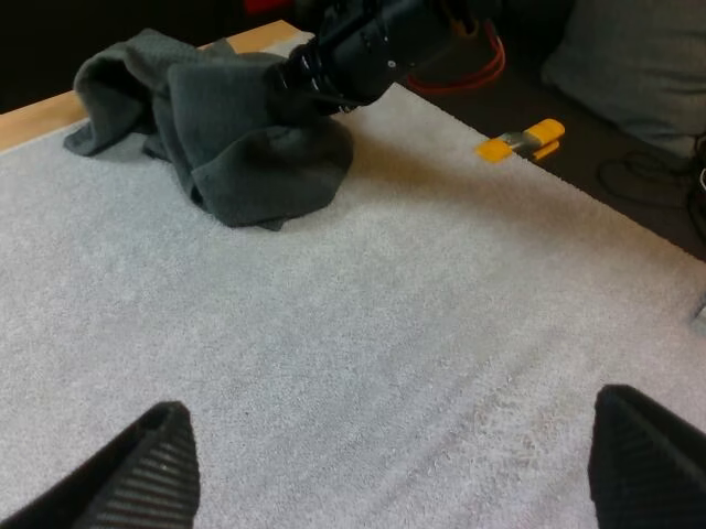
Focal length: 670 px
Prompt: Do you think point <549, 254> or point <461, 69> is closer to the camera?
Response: point <549, 254>

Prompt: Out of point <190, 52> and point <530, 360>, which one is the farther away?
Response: point <190, 52>

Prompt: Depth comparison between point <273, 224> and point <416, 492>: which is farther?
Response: point <273, 224>

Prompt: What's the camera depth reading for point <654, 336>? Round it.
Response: 0.54 meters

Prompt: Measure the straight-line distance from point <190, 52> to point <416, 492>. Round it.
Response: 0.43 meters

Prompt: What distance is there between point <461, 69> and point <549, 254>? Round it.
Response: 0.79 meters

